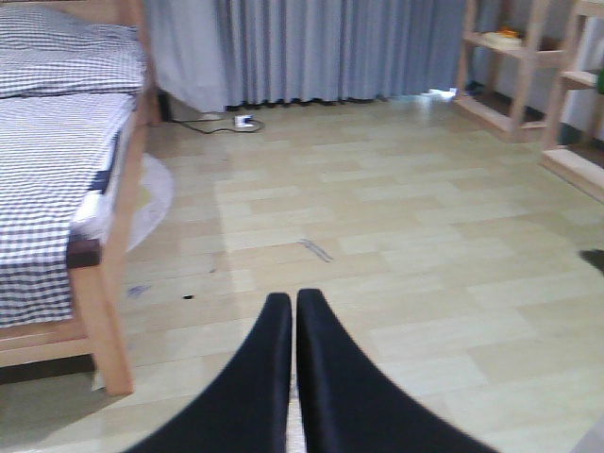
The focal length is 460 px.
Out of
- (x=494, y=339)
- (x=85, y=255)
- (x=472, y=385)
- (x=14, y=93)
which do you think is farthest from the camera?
(x=14, y=93)

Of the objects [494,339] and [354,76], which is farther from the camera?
[354,76]

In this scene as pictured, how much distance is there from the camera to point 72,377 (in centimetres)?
124.5

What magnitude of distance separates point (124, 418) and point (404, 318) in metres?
0.835

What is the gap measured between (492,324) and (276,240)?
2.648 feet

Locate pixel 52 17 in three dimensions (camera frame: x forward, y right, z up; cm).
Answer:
(241.5, -122.4, 97.5)

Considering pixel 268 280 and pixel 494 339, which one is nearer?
pixel 494 339

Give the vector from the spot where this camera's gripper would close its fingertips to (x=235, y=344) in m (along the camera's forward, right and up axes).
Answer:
(1.224, -0.160, -0.364)

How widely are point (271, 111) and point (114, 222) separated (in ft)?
7.064

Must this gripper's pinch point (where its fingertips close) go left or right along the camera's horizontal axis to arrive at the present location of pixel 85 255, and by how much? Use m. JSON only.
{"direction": "left", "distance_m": 0.435}

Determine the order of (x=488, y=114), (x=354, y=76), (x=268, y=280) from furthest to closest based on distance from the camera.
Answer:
(x=354, y=76)
(x=488, y=114)
(x=268, y=280)

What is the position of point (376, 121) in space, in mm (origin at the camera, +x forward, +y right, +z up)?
(3037, 549, 559)

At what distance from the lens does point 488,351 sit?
1.347 metres

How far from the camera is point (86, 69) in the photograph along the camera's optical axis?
186.7 centimetres

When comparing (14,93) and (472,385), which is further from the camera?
(14,93)

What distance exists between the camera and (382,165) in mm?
2439

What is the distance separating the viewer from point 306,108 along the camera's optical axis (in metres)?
3.278

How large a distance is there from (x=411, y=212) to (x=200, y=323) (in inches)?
41.26

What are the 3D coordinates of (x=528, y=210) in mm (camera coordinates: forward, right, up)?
(2035, 1024, -15)

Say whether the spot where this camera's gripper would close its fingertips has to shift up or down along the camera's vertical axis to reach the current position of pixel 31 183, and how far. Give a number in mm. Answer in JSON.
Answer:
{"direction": "up", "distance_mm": 89}

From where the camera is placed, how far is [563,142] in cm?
253.3

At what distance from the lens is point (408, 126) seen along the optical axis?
2.947 metres

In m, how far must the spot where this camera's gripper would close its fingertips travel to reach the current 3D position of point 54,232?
1.017

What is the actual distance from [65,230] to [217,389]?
1.046 meters

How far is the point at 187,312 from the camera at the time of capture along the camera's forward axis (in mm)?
1463

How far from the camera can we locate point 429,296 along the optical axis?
1.545 metres

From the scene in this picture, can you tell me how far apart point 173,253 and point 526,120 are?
220.1 cm
